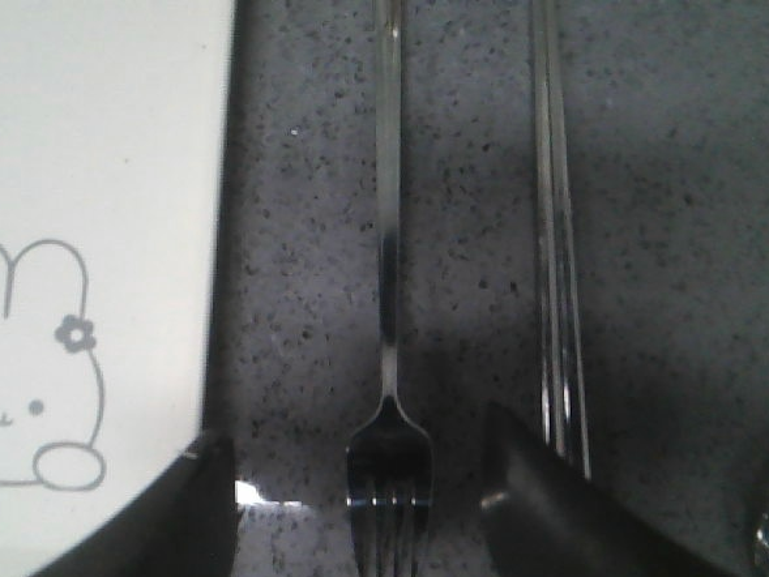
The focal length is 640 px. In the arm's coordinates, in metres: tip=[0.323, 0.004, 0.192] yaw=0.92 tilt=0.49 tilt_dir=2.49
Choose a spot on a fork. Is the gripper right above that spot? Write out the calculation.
Fork: at (388, 451)
Where the gripper would land: (366, 440)
Gap right in the picture ≈ 0.006 m
Gap up in the picture ≈ -0.003 m
Picture right, in the arm's axes = (cos(yaw), sin(yaw)) = (cos(0.92), sin(0.92)) = (0.606, 0.796)
Picture up, in the arm's axes = (-sin(yaw), cos(yaw)) = (-0.796, 0.606)
Move = gap right × picture right + gap up × picture up = 0.006 × (0.606, 0.796) + (-0.003) × (-0.796, 0.606) = (0.006, 0.003) m
Goal = tip + move = (0.323, 0.004) + (0.006, 0.003) = (0.329, 0.007) m
Length of the move = √(0.006² + 0.003²) = 0.007 m
Lined up (within 0.02 m)? 0.007 < 0.02, so yes
